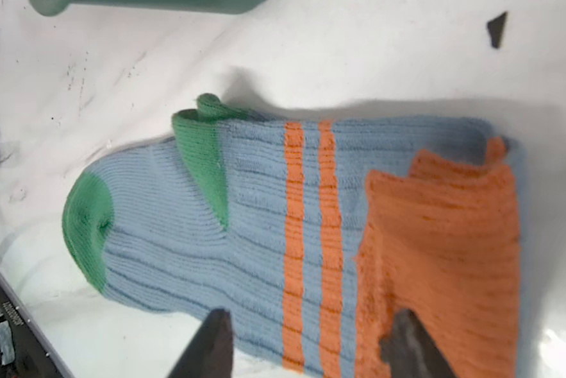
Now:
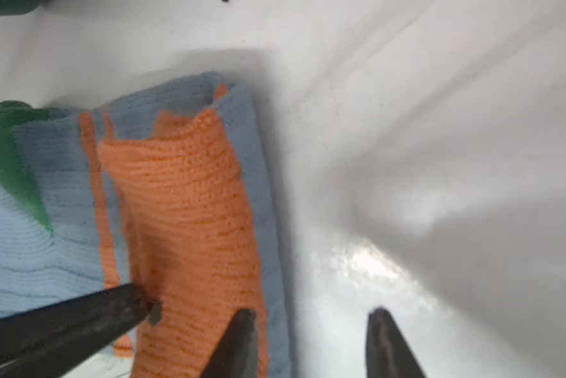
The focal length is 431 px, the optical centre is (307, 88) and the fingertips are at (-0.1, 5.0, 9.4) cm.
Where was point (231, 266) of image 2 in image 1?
[489, 328]
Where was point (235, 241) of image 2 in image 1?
[501, 304]
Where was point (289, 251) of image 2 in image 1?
[531, 320]
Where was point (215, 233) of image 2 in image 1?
[482, 291]
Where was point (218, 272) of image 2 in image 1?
[473, 330]
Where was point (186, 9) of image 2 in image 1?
[437, 46]
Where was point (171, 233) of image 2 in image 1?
[428, 278]
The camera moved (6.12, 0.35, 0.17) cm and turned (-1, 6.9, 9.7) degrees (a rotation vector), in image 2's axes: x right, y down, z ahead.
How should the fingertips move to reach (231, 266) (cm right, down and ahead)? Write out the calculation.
Same point in image 1: (489, 328)
Lens distortion: small
Without the rotation = (489, 328) rotated by (1, -6.9, -9.7) degrees = (464, 280)
Shift in x = 464 − 231 = 233 px
Pixels from centre = 464 − 307 = 157 px
Depth = (focal length × move right − pixels from centre × move ahead) / shift = (431 × 6.12 − 157 × 0.17) / 233 = (2637.72 − 26.69) / 233 = 2611.03 / 233 = 11.2 cm
Right of the camera ≈ -2.0 cm
Down from the camera ≈ 4.3 cm
Offset = (right, down, depth) − fingertips = (-2.0, 4.3, 11.2) − (-0.1, 5.0, 9.4) = (-1.9, -0.7, 1.8) cm
Would the fingertips close on that exact spot? no
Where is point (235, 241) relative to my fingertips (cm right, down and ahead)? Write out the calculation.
Same point in image 1: (501, 304)
Lens distortion: small
Without the rotation = (501, 304) rotated by (1, -6.9, -9.7) degrees = (471, 255)
Shift in x = 471 − 235 = 236 px
Pixels from centre = 471 − 307 = 164 px
Depth = (focal length × move right − pixels from centre × move ahead) / shift = (431 × 6.12 − 164 × 0.17) / 236 = (2637.72 − 27.88) / 236 = 2609.84 / 236 = 11.1 cm
Right of the camera ≈ -1.9 cm
Down from the camera ≈ 3.7 cm
Offset = (right, down, depth) − fingertips = (-1.9, 3.7, 11.1) − (-0.1, 5.0, 9.4) = (-1.8, -1.3, 1.7) cm
Would the fingertips close on that exact spot? no
